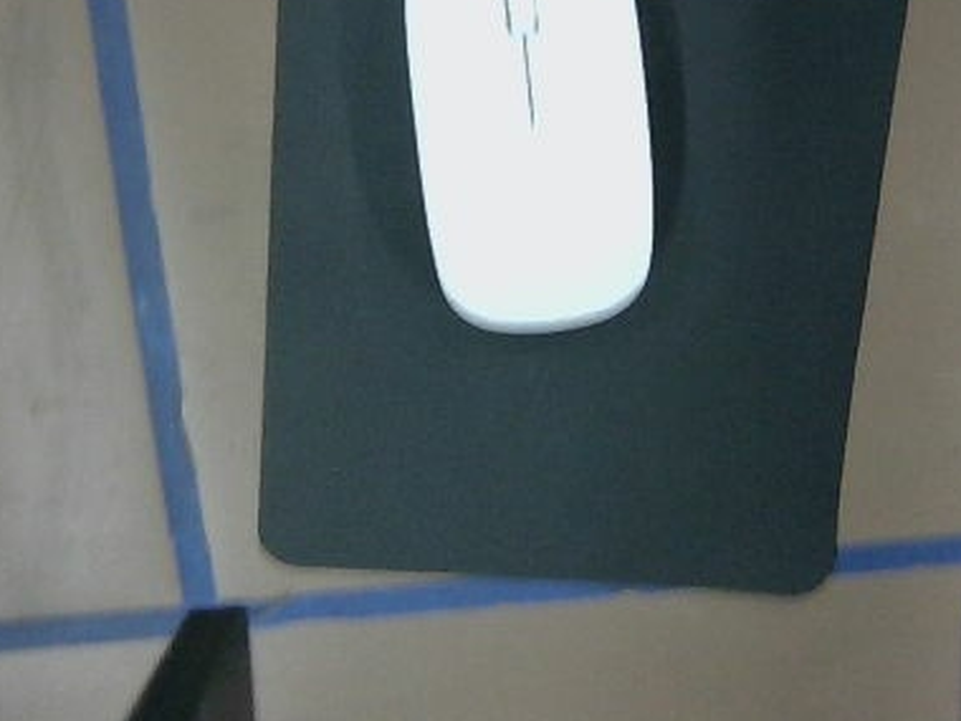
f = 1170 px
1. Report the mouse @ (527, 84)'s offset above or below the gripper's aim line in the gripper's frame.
Up: 7.6 cm.
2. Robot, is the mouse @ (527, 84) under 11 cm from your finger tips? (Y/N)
N.
